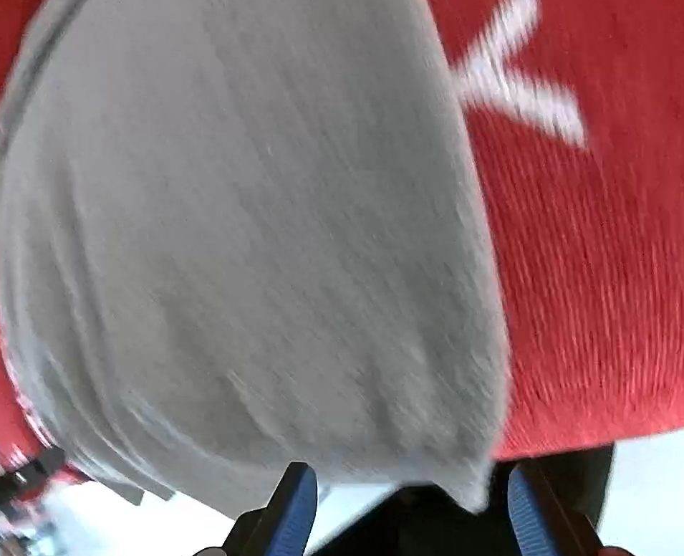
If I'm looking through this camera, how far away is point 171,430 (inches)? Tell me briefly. Measured from the camera, point 171,430 is 6.3 in away.
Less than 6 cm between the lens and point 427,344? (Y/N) N.
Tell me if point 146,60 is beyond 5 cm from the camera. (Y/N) Y.
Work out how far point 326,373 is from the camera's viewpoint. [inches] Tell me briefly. The estimated depth of point 326,373 from the camera is 4.9 in.
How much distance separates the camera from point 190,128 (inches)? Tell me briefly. From where the picture was taken, point 190,128 is about 5.0 in away.
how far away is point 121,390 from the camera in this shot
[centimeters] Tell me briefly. Along the camera's viewing axis, point 121,390 is 16.9 cm out.
